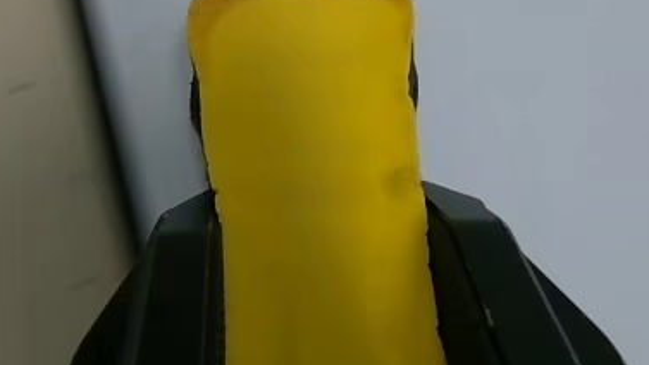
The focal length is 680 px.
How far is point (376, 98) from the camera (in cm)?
8.8
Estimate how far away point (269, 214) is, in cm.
8.3
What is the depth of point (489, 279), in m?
0.072
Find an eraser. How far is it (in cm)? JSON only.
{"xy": [319, 240], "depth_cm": 8.1}
